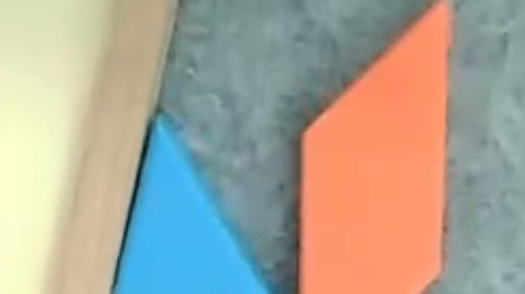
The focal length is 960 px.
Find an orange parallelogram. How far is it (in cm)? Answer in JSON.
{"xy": [374, 154], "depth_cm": 17.2}
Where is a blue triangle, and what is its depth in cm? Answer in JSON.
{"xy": [184, 260], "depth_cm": 17.5}
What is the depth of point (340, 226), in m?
0.173
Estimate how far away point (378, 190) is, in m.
0.173
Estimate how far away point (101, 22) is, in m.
0.175
